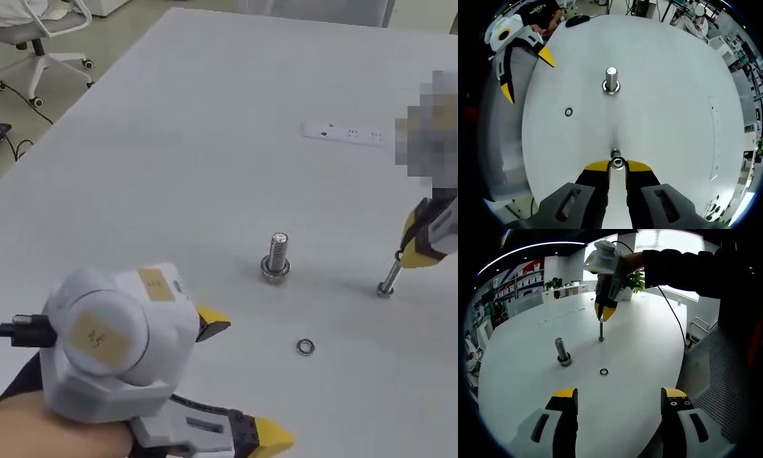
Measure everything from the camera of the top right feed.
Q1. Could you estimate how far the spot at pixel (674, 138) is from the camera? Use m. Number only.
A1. 0.194

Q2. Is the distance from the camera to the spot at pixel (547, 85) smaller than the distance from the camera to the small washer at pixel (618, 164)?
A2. Nope

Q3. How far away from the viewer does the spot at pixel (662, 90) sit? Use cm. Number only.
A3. 21.5

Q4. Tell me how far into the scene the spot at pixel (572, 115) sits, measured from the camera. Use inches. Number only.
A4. 7.7

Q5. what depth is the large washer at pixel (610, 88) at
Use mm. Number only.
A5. 185

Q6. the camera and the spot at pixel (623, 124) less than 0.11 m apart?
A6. Nope

